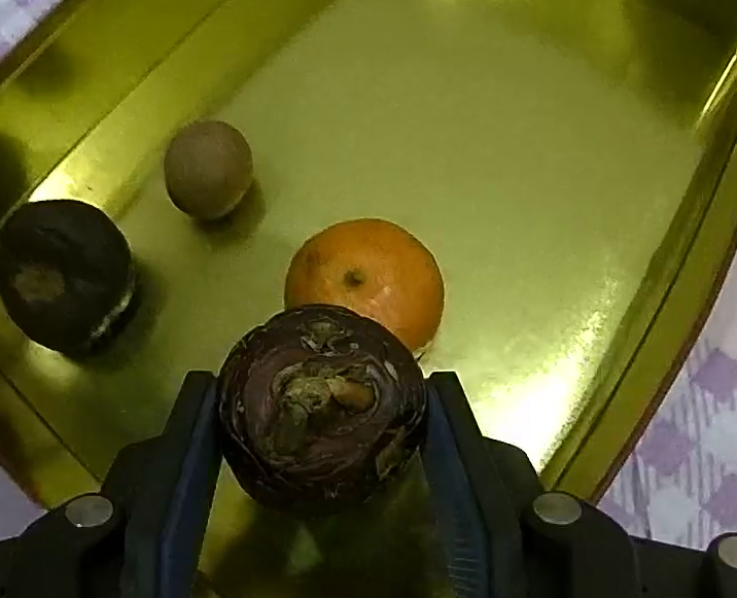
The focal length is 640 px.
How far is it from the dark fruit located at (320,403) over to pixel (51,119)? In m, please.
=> 0.129 meters
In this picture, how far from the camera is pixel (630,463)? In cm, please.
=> 14.9 centimeters
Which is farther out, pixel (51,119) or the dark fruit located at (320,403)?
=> pixel (51,119)
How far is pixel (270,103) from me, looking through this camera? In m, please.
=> 0.187 meters
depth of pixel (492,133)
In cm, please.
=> 18.1 centimeters
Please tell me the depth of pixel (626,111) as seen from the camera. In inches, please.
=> 7.1 inches
